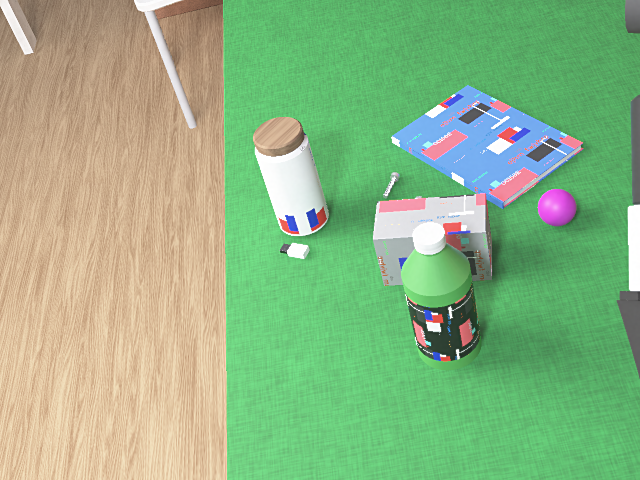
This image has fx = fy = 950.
Q: What is the depth value of the spot at <532, 171> (cm)? Digits only.
A: 114.8
Q: Which is further into the scene, the bottle at <441, 300> or the ball at <557, 207>?
A: ball
Q: I'd like the distance from the camera to the box at <445, 211>. (in cm) Digits only.
A: 103.4
Q: What's the depth of the USB stick at <295, 250> in this frame (cm)? Digits only.
A: 114.0
Q: Which one's further back, the spot at <244, 134> or the spot at <472, 182>?
A: spot at <244, 134>
